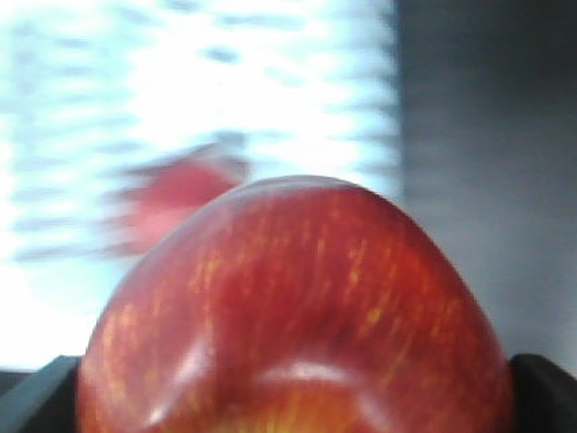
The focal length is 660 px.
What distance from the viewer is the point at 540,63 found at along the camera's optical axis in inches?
12.60

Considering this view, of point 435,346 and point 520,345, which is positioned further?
point 520,345

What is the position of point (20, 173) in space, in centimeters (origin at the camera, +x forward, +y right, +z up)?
(35.3, -14.0, 2.2)

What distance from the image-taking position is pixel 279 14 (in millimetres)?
327

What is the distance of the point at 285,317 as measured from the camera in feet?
0.299

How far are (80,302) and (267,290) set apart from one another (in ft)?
0.835

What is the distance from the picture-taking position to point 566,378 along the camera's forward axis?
4.18 inches

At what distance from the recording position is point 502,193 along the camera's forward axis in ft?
1.064

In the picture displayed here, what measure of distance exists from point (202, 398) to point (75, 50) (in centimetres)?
30.3

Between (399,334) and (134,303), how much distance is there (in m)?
0.042

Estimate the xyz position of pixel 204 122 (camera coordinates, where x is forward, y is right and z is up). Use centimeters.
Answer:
(34.5, -4.3, 4.8)

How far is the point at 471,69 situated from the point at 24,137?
232mm

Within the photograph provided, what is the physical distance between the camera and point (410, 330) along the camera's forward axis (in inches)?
3.74

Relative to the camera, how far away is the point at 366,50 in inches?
12.76

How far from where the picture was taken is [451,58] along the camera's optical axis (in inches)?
12.84

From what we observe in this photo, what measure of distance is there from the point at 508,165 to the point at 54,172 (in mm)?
232

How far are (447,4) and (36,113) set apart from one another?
0.217 meters

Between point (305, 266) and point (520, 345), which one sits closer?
point (305, 266)

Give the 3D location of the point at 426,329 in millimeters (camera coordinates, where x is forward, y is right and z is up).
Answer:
(96, 20, -17)

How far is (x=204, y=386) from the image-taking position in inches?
3.49

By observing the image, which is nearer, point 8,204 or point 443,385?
point 443,385
